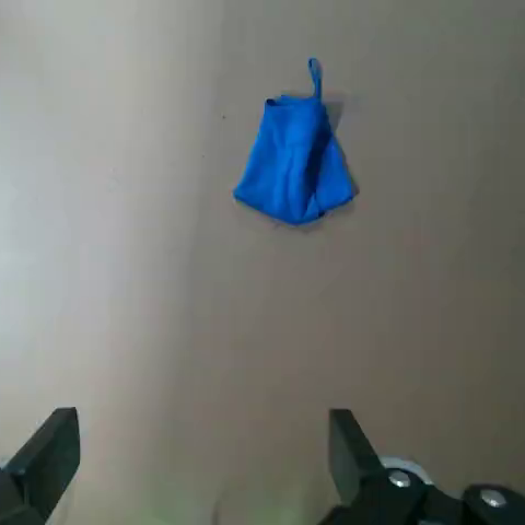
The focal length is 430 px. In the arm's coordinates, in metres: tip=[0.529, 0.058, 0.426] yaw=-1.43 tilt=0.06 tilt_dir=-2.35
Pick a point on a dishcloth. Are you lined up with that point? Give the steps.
Dishcloth: pixel (296, 163)
Going straight down, the gripper lands at: (213, 253)
Error right in the image ≈ 0.108 m
Error up in the image ≈ 0.116 m
Image right, in the arm's axes = (cos(yaw), sin(yaw)) = (cos(-1.43), sin(-1.43)) = (0.140, -0.990)
Image up, in the arm's axes = (-sin(yaw), cos(yaw)) = (0.990, 0.140)
Move = error right * image right + error up * image up = 0.108 * (0.140, -0.990) + 0.116 * (0.990, 0.140) = (0.130, -0.091) m
Target = tip + move = (0.529, 0.058) + (0.130, -0.091) = (0.659, -0.033) m
Distance to move = sqrt(0.130^2 + (-0.091)^2) = 0.159 m
Lined up (within 0.02 m)? 0.159 >= 0.02, so no
